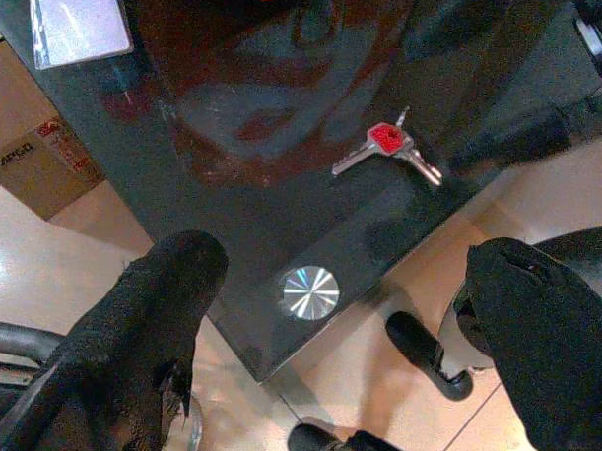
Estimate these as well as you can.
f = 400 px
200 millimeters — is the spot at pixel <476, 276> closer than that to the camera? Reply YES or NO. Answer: YES
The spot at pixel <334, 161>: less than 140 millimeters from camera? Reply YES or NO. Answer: NO
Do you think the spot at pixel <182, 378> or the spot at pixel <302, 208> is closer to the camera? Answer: The spot at pixel <182, 378>
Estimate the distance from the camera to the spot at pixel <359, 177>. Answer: 236 millimeters
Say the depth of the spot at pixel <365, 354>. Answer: 701 millimeters
